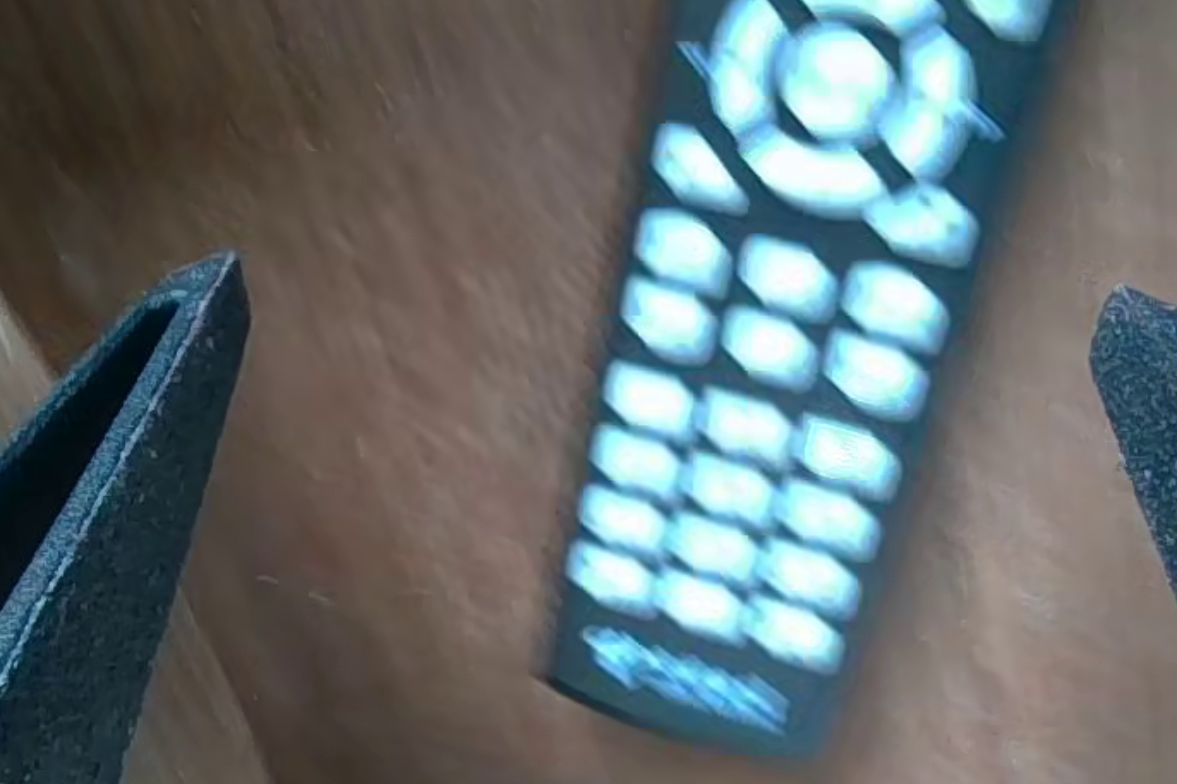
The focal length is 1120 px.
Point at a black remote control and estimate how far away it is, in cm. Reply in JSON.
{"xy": [808, 278], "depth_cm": 15.1}
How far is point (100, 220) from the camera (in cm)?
19.6
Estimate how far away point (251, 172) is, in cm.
18.6
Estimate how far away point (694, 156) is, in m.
0.149
